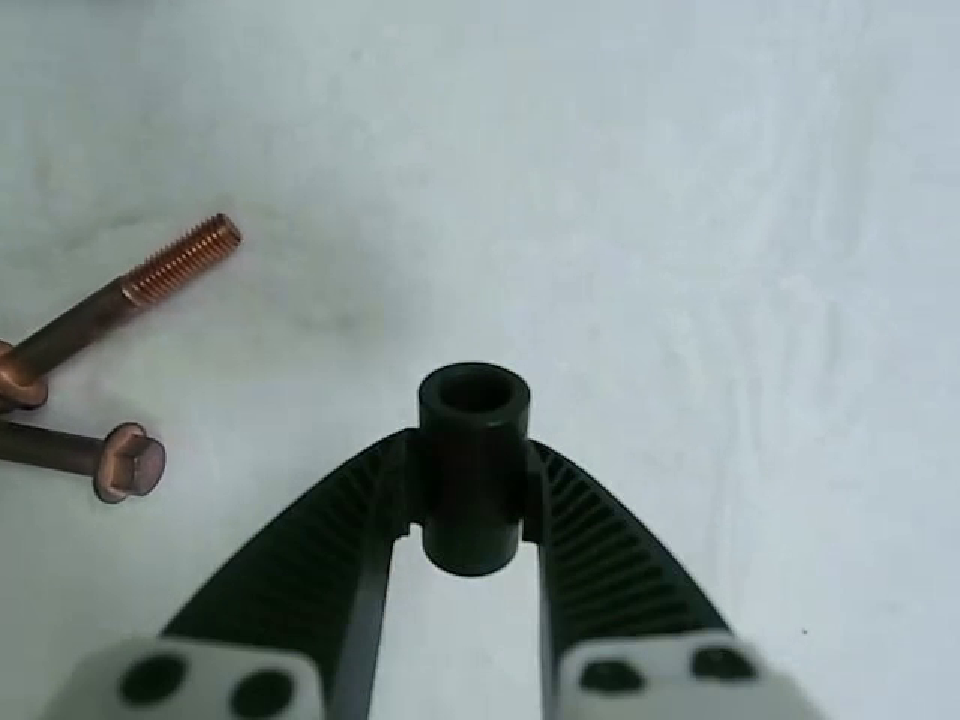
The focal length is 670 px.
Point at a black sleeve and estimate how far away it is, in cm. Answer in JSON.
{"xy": [473, 428], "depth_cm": 11.6}
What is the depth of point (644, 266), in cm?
17.3
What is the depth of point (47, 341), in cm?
16.6
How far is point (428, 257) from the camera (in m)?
0.173
